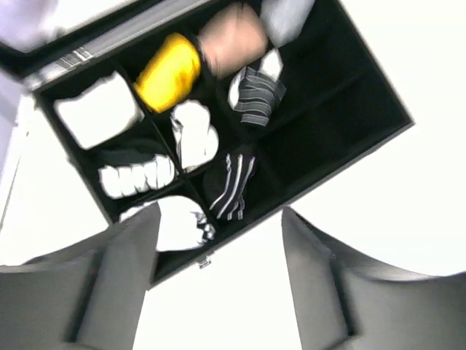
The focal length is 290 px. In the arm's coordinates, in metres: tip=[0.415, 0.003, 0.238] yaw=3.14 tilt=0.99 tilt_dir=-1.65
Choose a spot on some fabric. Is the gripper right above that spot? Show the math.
Fabric: pixel (165, 82)
Going straight down, the gripper lands at: (211, 208)
Offset right in the image ≈ -0.055 m
Offset up in the image ≈ 0.143 m
Image right, in the arm's axes = (cos(yaw), sin(yaw)) = (cos(3.14), sin(3.14)) = (-1.000, 0.002)
Image up, in the arm's axes = (-sin(yaw), cos(yaw)) = (-0.002, -1.000)
Move = offset right * image right + offset up * image up = -0.055 * (-1.000, 0.002) + 0.143 * (-0.002, -1.000) = (0.055, -0.143) m
Target = tip + move = (0.415, 0.003) + (0.055, -0.143) = (0.470, -0.140) m
Distance to move = sqrt(0.055^2 + (-0.143)^2) = 0.153 m
Lined up (within 0.02 m)? 0.153 >= 0.02, so no
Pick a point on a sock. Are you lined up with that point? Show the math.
Sock: pixel (196, 138)
Going straight down, the gripper lands at: (211, 208)
Offset right in the image ≈ -0.018 m
Offset up in the image ≈ 0.080 m
Image right, in the arm's axes = (cos(yaw), sin(yaw)) = (cos(3.14), sin(3.14)) = (-1.000, 0.002)
Image up, in the arm's axes = (-sin(yaw), cos(yaw)) = (-0.002, -1.000)
Move = offset right * image right + offset up * image up = -0.018 * (-1.000, 0.002) + 0.080 * (-0.002, -1.000) = (0.018, -0.080) m
Target = tip + move = (0.415, 0.003) + (0.018, -0.080) = (0.433, -0.077) m
Distance to move = sqrt(0.018^2 + (-0.080)^2) = 0.082 m
Lined up (within 0.02 m)? 0.082 >= 0.02, so no
